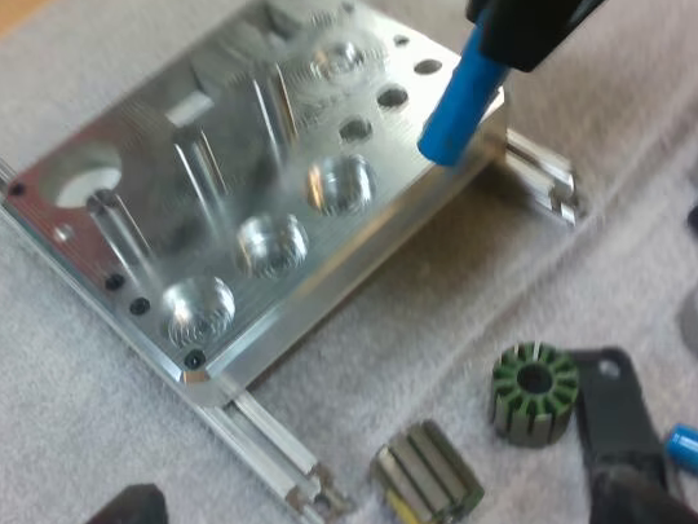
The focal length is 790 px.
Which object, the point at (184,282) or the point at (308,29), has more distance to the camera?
The point at (308,29).
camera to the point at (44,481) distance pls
Roughly 0.40 metres.
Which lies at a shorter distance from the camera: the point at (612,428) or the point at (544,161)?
The point at (612,428).
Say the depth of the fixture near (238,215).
Roughly 0.41 metres.
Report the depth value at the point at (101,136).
Roughly 0.45 metres.
